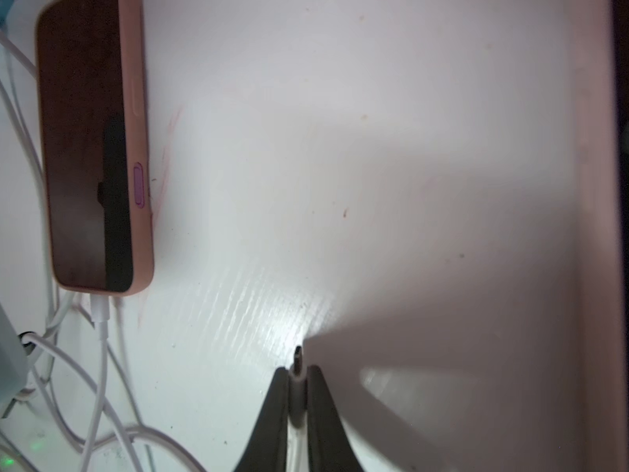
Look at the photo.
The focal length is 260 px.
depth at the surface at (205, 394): 123 millimeters
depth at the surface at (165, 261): 128 millimeters
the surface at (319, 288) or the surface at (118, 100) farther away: the surface at (118, 100)
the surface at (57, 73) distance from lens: 136 millimeters
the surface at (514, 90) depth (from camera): 73 millimeters
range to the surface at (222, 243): 113 millimeters
